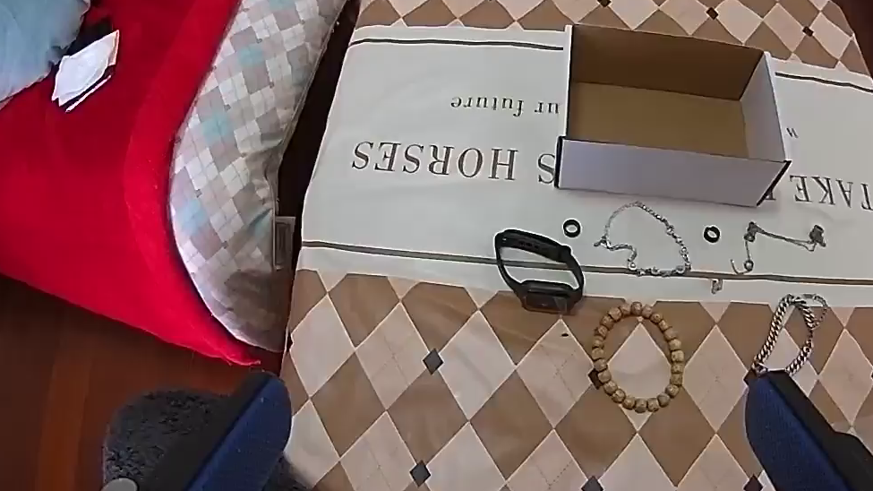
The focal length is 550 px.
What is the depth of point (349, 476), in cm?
35.2
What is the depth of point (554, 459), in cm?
35.9
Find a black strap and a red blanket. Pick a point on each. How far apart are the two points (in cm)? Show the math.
Black strap: pixel (535, 294), depth: about 38.8 cm
Red blanket: pixel (57, 197), depth: about 42.4 cm
Offset across the image: about 49.7 cm
Depth offset = 42.4 - 38.8 = 3.6 cm
Straight-line distance = sqrt(offset across the image^2 + depth offset^2) = sqrt(49.7^2 + 3.6^2) = 49.8 cm
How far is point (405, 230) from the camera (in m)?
0.439
